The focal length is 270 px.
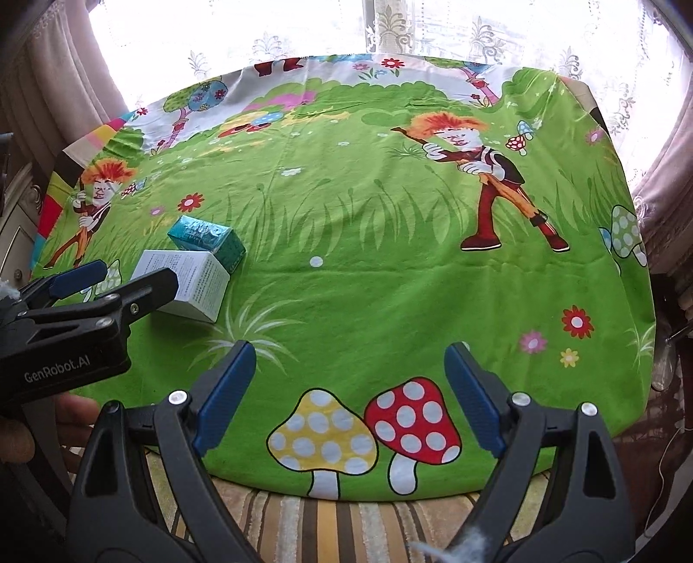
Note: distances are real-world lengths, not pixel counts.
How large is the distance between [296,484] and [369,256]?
166 millimetres

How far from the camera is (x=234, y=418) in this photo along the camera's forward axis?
139 millimetres

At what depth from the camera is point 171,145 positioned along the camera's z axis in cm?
38.1

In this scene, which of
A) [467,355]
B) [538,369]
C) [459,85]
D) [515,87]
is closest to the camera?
[467,355]

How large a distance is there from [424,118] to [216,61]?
47.8 cm

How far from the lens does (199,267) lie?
0.162 meters

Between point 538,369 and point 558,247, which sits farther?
point 558,247

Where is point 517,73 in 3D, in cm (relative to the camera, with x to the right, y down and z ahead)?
(26.8, -31.5, 27.7)

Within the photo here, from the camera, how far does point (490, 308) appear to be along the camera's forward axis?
0.166 meters

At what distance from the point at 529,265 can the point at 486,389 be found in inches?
6.01

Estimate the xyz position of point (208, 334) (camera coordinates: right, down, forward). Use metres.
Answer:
(-0.105, 0.048, 0.173)

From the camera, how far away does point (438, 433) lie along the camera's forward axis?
0.418 feet

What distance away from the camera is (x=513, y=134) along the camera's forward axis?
28.3 centimetres

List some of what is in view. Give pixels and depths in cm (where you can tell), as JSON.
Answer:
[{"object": "white box", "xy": [195, 285], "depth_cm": 15.5}, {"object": "carved cabinet", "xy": [13, 225]}, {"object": "striped cushion", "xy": [347, 528]}]

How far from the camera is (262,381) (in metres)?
0.154

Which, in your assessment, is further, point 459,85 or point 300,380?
point 459,85

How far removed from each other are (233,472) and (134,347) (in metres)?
0.138

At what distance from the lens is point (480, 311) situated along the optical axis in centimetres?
16.6
